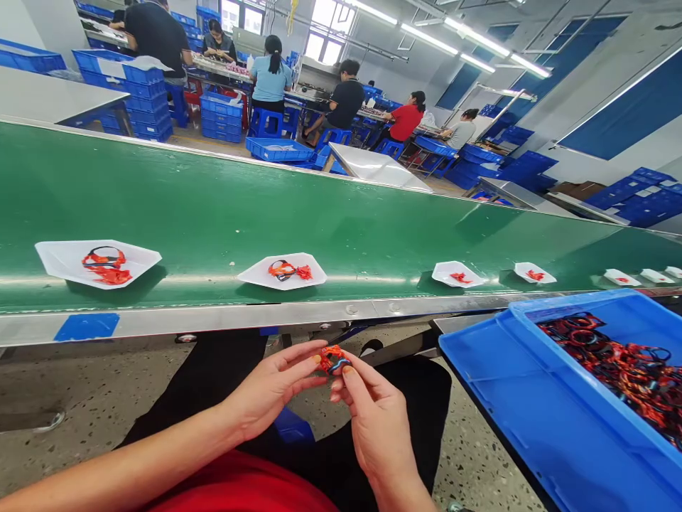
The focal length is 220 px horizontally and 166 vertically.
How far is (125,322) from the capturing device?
22.1 cm

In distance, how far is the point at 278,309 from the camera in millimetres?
308

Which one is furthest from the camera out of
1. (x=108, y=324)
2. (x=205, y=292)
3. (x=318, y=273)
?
(x=318, y=273)

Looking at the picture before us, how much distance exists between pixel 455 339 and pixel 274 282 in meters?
0.289

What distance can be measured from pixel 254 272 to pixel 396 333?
1.173m

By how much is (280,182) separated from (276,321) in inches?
21.13

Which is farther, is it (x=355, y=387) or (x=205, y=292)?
(x=205, y=292)

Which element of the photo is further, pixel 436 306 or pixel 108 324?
pixel 436 306

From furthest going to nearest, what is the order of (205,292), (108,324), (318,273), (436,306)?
(436,306), (318,273), (205,292), (108,324)

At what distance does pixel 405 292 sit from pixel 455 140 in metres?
4.611

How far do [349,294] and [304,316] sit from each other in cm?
9.3

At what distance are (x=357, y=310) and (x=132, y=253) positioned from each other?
13.54 inches

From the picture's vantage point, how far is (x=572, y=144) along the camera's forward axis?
6741 mm

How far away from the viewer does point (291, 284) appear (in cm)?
34.2

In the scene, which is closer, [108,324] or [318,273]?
[108,324]

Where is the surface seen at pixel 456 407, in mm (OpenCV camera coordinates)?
(205, 363, 428)

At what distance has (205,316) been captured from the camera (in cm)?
26.1

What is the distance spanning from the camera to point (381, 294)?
40.1 centimetres

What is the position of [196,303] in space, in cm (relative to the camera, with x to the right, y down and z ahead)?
(-19.3, 8.4, 27.3)

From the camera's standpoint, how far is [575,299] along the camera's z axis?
36.6cm

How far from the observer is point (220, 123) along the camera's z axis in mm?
2306

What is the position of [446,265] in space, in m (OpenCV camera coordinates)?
(0.229, 0.027, 0.529)

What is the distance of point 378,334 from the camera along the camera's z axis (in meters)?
1.175
